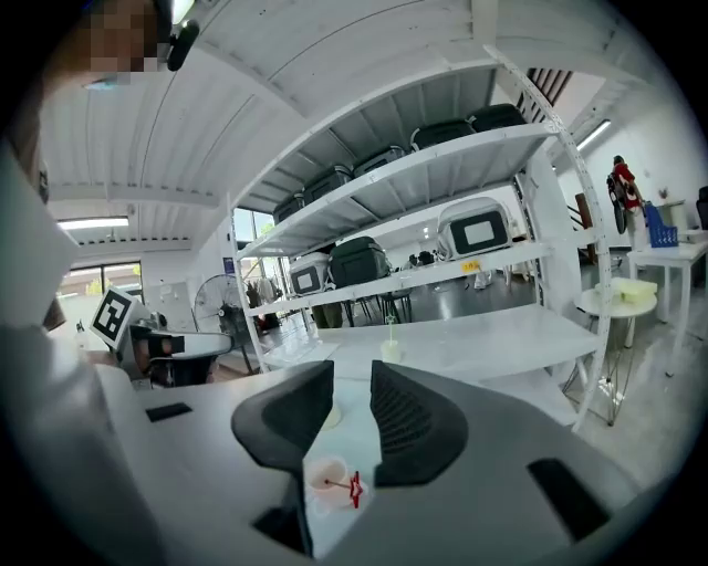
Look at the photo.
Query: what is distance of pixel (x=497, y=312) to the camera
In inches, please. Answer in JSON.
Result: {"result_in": 35.7}
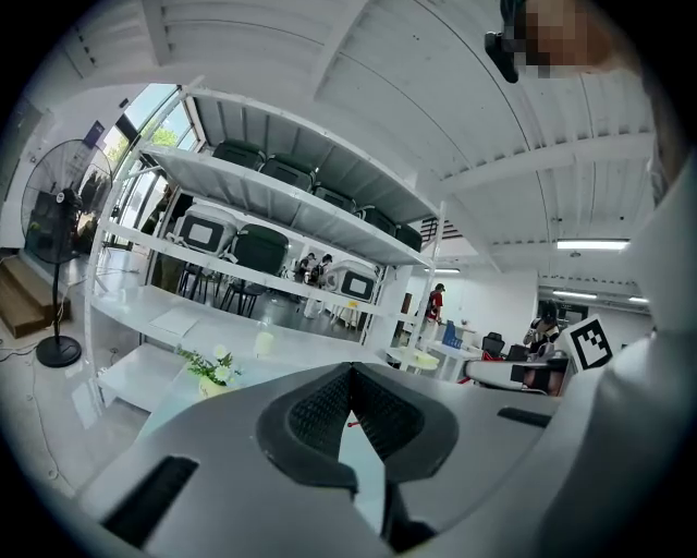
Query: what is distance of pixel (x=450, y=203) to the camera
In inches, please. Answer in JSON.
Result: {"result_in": 82.8}
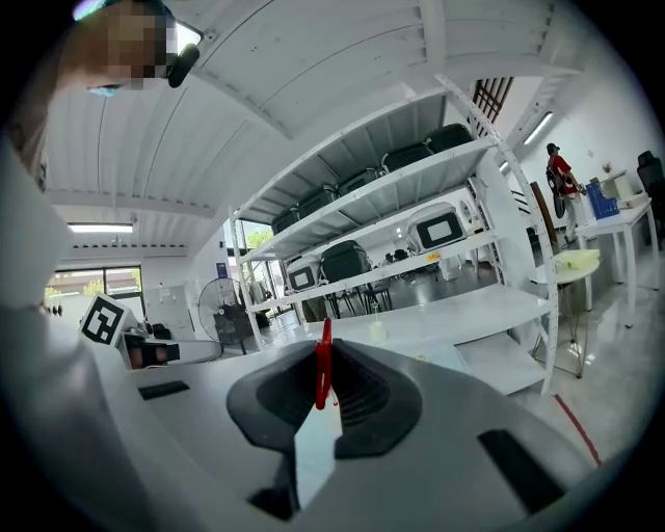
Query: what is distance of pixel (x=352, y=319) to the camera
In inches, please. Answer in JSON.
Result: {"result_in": 54.1}
